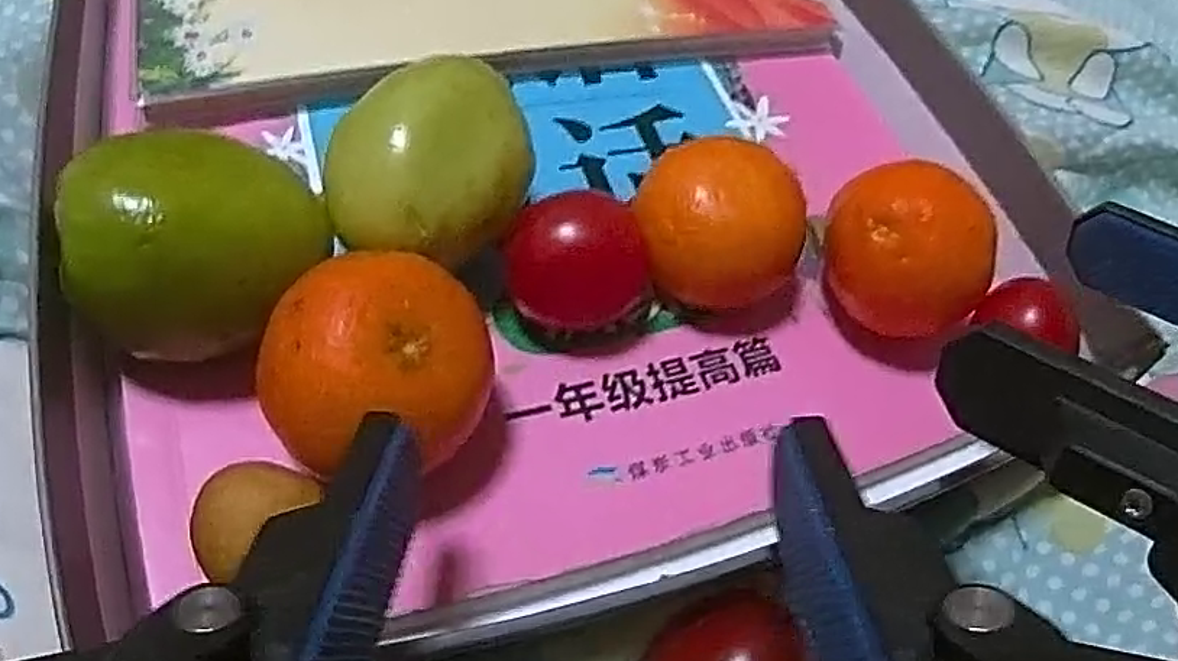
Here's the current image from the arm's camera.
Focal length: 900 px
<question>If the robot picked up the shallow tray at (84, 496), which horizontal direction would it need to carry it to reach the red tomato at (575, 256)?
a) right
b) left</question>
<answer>a</answer>
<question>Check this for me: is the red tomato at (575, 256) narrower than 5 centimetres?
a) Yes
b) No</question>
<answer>a</answer>
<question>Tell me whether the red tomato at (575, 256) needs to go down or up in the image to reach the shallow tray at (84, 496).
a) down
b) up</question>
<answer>a</answer>
